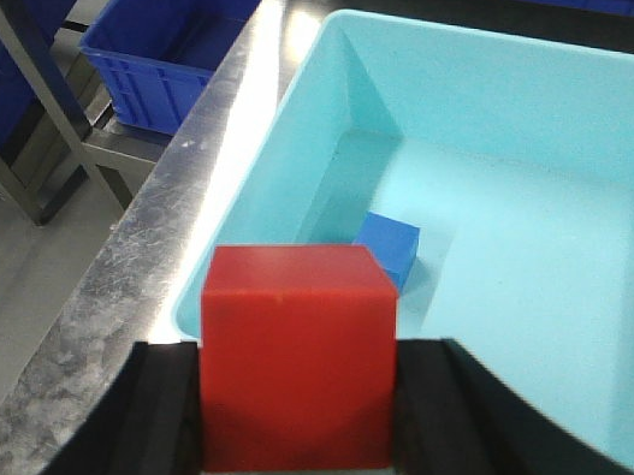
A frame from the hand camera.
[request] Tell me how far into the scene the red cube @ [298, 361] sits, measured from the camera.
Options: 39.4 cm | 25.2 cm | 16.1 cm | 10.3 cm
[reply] 10.3 cm
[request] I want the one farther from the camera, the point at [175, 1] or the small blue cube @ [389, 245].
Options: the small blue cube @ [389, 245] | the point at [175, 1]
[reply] the point at [175, 1]
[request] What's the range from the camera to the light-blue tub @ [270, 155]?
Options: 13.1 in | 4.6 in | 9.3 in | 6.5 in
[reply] 13.1 in
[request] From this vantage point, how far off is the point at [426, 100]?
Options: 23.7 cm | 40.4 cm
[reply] 40.4 cm
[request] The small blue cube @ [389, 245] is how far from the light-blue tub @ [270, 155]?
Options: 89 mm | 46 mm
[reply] 89 mm
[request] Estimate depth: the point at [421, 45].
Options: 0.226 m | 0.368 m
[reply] 0.368 m
